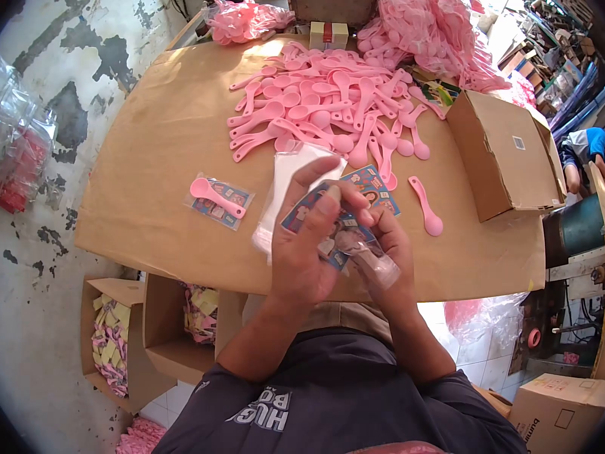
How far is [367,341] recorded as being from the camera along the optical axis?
39.0cm

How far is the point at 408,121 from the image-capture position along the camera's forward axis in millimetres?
395

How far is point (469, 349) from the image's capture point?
1.065 metres

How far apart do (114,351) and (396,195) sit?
136.7 cm

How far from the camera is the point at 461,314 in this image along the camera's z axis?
515 millimetres

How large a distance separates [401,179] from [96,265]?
4.597 ft

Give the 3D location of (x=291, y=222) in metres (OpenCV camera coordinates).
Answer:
(-0.010, -0.004, 0.224)

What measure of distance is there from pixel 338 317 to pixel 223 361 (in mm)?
261

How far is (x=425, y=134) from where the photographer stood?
40.3 centimetres

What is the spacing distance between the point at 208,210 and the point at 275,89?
27.6 centimetres

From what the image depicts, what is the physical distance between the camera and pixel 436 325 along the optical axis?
1.092 meters

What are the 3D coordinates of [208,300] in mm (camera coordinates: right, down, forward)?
(-410, 323, 920)

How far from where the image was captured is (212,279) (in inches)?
13.77

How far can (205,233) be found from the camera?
0.364 m

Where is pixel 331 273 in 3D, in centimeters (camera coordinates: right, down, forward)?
(3.2, 5.1, 24.7)

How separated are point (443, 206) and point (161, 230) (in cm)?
51.4

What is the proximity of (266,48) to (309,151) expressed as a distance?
1.278ft

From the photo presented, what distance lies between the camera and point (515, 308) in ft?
3.392
